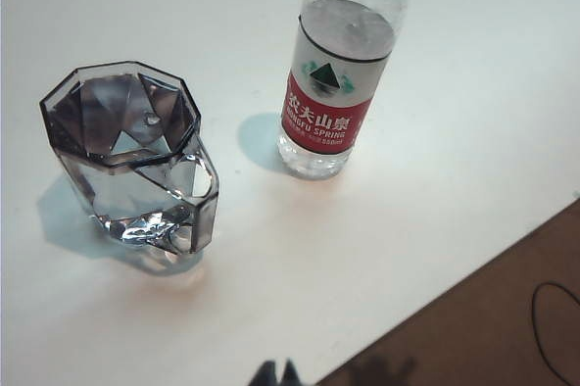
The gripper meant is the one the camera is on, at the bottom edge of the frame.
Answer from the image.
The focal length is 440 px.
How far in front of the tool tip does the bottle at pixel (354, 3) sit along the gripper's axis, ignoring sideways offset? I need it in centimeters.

22.2 cm in the pointing direction.

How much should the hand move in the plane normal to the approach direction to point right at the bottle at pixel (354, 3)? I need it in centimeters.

You'd move 2.6 cm to the right and 5.4 cm up.

